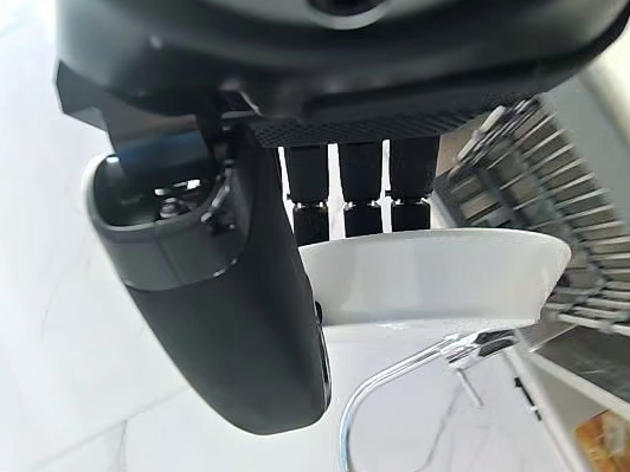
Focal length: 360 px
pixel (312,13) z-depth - 42 millimetres
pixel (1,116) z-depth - 621 millimetres
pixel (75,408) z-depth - 628 millimetres
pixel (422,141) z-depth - 120 millimetres
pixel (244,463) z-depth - 597 millimetres
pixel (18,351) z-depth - 635 millimetres
